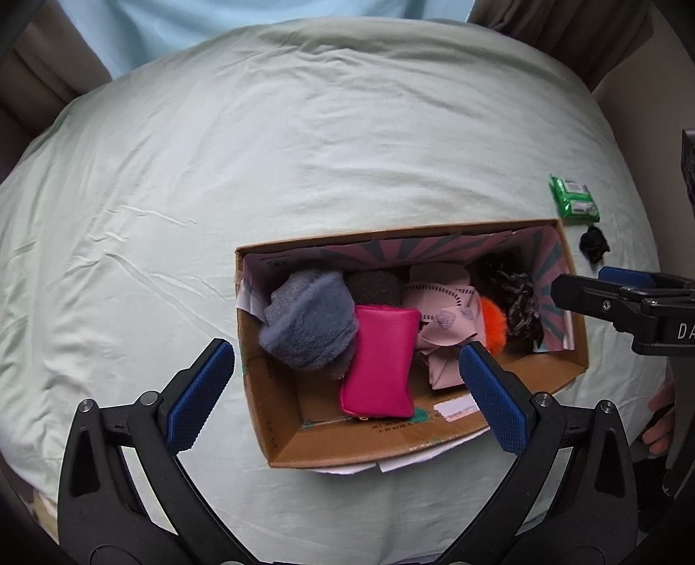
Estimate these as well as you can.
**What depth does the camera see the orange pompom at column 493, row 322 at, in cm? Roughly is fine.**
22 centimetres

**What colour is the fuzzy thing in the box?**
The fuzzy thing is bright orange.

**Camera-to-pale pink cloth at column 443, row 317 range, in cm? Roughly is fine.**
21 centimetres

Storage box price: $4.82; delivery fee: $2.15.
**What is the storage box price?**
$4.82

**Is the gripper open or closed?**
The gripper is open.

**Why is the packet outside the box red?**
The packet outside the box is actually green, not red.

